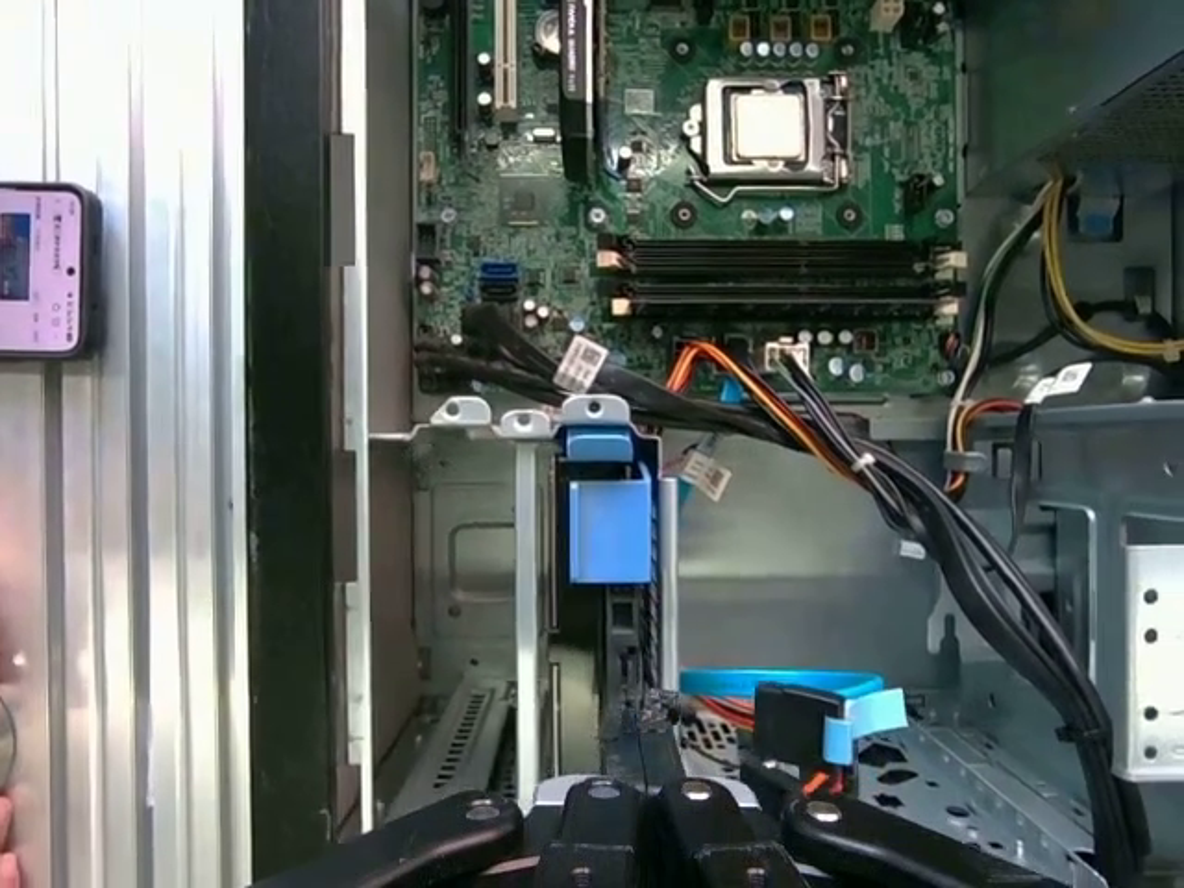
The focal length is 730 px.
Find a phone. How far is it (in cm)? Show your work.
Location: (41, 269)
Edges: (49, 184), (49, 357)
Span in the image = 357 - 184 = 173 px
Real span ≈ 7.8 cm
Depth = focal length * real span / span in the image = 730 * 7.8 / 173 = 32.9 cm
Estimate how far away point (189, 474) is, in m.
0.34
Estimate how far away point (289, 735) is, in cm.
16.9
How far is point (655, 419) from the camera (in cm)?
27.2
